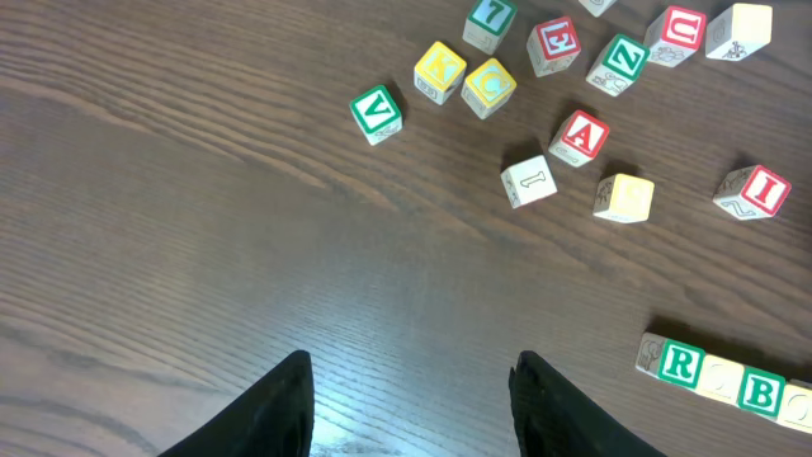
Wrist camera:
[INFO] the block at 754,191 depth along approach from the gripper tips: 0.218 meters
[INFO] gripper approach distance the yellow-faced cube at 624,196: 0.216 meters
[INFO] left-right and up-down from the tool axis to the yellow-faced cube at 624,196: 0.161 meters right, 0.041 meters down
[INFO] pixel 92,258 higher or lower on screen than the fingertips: higher
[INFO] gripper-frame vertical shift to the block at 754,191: 0.037 meters down
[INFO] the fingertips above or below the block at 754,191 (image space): below
